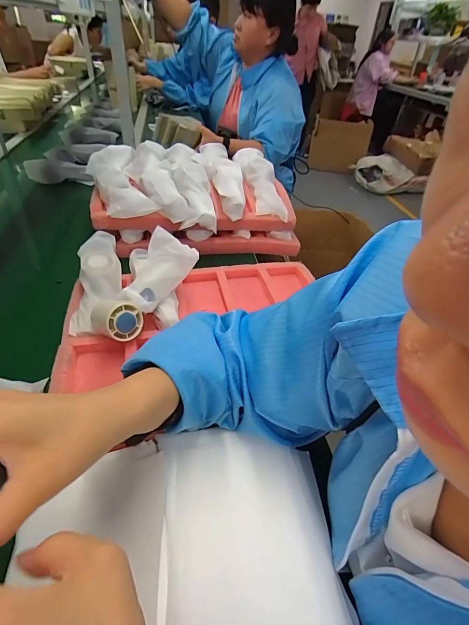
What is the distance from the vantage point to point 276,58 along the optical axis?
1.159m

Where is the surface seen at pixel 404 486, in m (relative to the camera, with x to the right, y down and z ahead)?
(0.108, 0.110, 0.213)

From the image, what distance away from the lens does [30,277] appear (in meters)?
0.753

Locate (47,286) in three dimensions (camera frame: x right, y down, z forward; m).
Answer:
(-0.440, -0.062, 0.789)

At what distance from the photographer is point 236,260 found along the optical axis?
737mm

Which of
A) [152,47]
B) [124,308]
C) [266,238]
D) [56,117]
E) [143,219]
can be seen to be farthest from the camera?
[152,47]

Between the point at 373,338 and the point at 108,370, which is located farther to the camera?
the point at 108,370

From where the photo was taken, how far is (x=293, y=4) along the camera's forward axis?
3.626 feet

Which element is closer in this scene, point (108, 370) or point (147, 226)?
point (108, 370)

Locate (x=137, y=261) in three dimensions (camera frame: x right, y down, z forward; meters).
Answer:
(-0.164, -0.086, 0.571)

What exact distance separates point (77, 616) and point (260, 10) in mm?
1413

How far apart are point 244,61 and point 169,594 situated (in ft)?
4.515

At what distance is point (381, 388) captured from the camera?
199 mm

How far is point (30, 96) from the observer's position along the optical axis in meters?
1.268

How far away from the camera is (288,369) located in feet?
0.996

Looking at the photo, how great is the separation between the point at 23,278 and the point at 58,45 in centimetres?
225.6

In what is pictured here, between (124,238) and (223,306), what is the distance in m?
0.258

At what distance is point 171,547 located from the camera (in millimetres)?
284

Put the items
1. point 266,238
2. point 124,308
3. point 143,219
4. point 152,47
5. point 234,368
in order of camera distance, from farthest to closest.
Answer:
point 152,47 → point 266,238 → point 143,219 → point 124,308 → point 234,368

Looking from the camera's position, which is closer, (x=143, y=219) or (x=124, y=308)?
(x=124, y=308)

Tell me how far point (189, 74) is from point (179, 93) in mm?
123

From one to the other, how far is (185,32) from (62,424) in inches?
55.98

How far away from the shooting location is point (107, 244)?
1.848 ft
